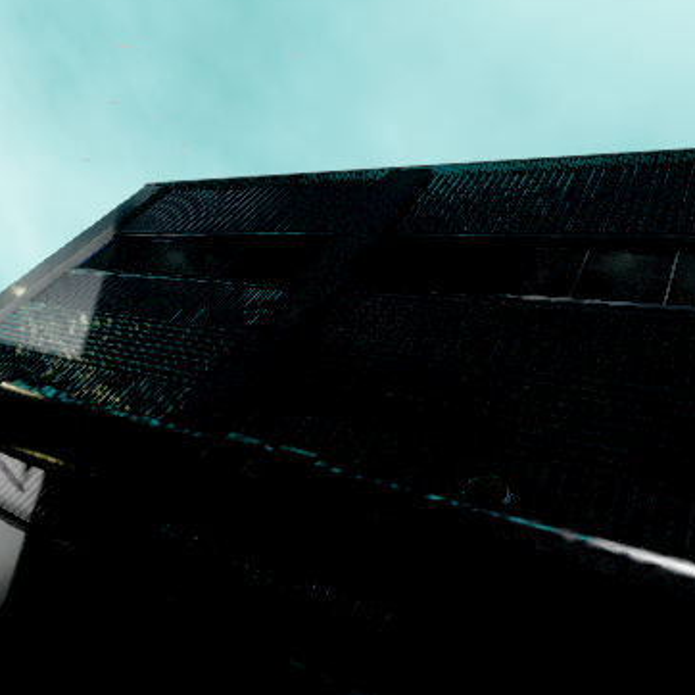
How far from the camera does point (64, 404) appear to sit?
23.5 feet

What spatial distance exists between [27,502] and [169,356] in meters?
3.26

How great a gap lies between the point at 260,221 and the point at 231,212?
4.31ft

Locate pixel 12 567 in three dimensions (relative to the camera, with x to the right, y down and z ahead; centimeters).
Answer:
(-429, 279, 740)

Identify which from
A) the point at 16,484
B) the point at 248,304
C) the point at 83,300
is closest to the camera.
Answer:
the point at 16,484

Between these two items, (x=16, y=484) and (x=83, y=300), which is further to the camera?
(x=83, y=300)

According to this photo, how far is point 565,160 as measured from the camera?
11.8 m

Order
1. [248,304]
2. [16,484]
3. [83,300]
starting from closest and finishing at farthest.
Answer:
[16,484] → [248,304] → [83,300]

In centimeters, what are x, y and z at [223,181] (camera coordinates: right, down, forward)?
(-336, -445, 1600)

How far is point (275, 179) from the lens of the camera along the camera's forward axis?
598 inches

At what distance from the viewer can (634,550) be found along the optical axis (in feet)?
14.2

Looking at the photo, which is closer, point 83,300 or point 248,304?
point 248,304

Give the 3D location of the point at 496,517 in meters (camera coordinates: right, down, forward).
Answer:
(1.06, 1.24, 4.69)

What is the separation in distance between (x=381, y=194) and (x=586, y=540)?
374 inches

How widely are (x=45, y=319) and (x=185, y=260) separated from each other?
131 inches

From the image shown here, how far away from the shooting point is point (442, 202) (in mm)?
12249

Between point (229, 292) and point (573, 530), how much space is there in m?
8.36

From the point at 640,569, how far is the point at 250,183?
1354 cm

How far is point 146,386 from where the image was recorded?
9798mm

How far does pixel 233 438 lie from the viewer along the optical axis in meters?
5.91

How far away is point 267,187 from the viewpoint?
1537 cm

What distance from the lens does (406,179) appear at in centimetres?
1302
